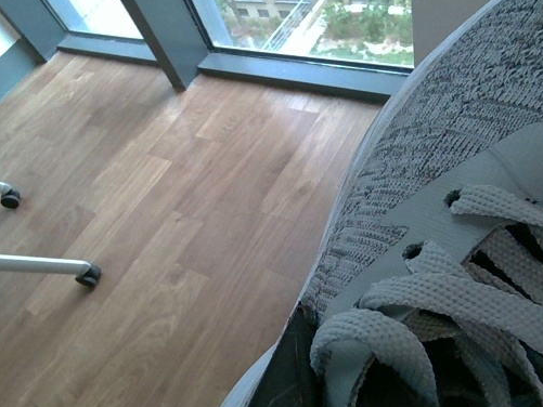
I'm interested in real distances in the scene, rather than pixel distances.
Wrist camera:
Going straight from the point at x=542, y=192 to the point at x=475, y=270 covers 2.1cm.
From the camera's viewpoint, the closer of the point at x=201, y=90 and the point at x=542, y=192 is the point at x=542, y=192.
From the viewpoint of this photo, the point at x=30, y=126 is 153.0cm away.
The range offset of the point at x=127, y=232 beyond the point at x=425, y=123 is 94.2cm.
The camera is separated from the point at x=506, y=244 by 8.4cm.
